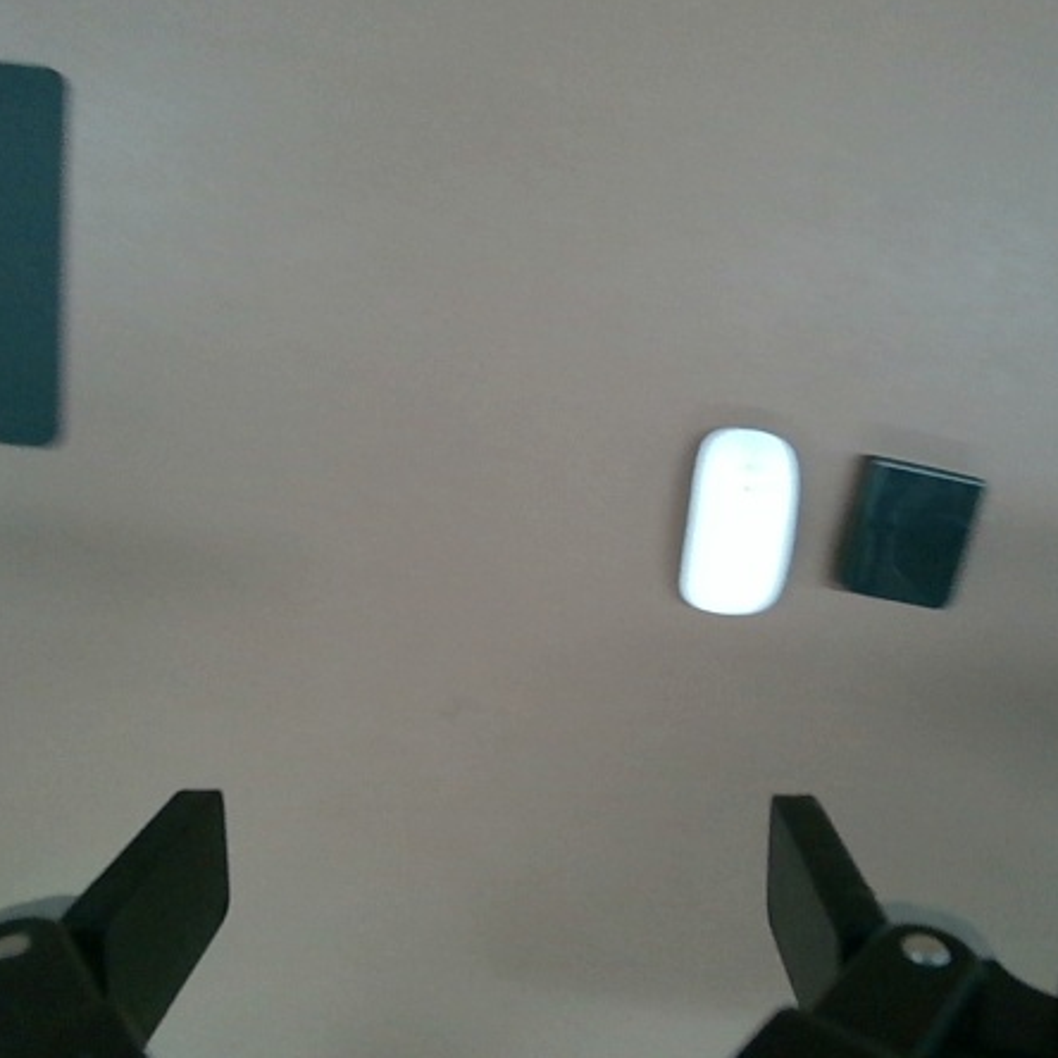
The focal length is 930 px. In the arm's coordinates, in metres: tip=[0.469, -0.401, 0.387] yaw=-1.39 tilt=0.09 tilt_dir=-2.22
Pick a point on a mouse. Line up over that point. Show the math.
Mouse: at (739, 523)
Going straight down, the gripper lands at: (499, 500)
Error right in the picture ≈ 0.141 m
Error up in the picture ≈ -0.014 m
Picture right, in the arm's axes = (cos(yaw), sin(yaw)) = (cos(-1.39), sin(-1.39)) = (0.180, -0.984)
Picture up, in the arm's axes = (-sin(yaw), cos(yaw)) = (0.984, 0.180)
Move = error right × picture right + error up × picture up = 0.141 × (0.180, -0.984) + (-0.014) × (0.984, 0.180) = (0.012, -0.141) m
Goal = tip + move = (0.469, -0.401) + (0.012, -0.141) = (0.481, -0.542) m
Length of the move = √(0.012² + (-0.141)²) = 0.142 m
Lined up before the move (within 0.02 m)? 0.142 ≥ 0.02, so no
